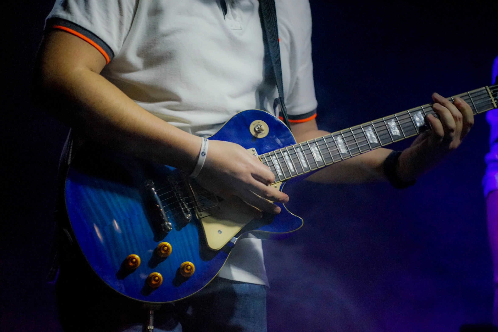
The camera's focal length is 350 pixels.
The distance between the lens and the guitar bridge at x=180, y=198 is 64 cm.
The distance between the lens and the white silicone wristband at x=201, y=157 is 62 cm.
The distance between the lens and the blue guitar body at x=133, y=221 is 61 cm.
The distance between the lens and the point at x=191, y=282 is 62 cm.
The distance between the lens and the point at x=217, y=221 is 66 cm.
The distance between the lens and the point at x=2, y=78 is 87 cm.
